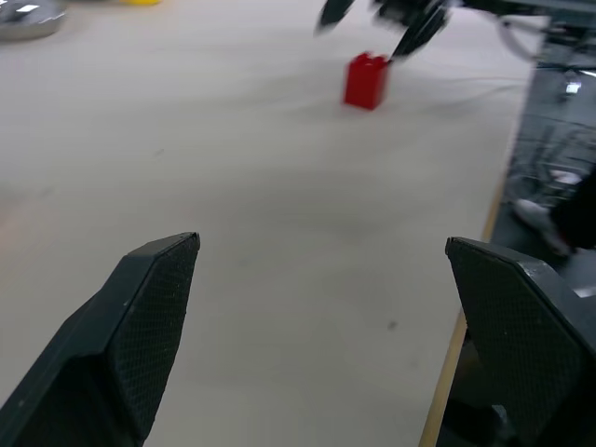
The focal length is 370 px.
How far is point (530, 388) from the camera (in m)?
0.07
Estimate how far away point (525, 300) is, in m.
0.07
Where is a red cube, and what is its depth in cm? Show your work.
Position in the image: (367, 72)
Opposite edges: (362, 107), (369, 55)
Apparent size = √((369 − 362)² + (107 − 55)²) = 52 px
Actual size ≈ 4.7 cm
Distance from the camera = focal length × actual size / apparent size = 370 × 4.7 / 52 = 33.4 cm
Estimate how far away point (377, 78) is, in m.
0.32
